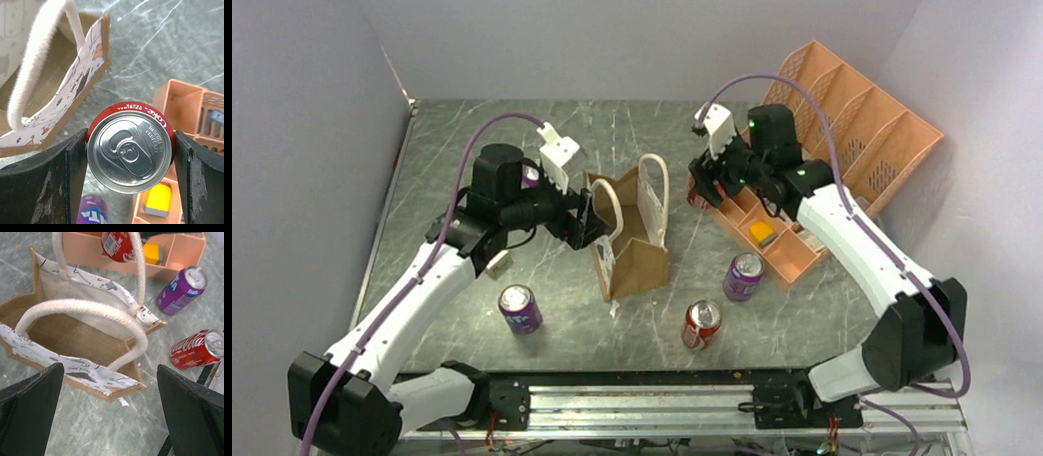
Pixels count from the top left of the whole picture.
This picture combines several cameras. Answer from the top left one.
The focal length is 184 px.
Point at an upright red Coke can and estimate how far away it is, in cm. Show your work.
Pixel: (130, 145)
Opposite edges: (130, 101), (130, 193)
Apparent size = 193 - 101 = 92 px
Real size ≈ 5.9 cm
Depth = focal length * real size / apparent size = 184 * 5.9 / 92 = 11.8 cm
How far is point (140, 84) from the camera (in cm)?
38.5
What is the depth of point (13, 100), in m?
0.135
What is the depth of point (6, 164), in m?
0.324
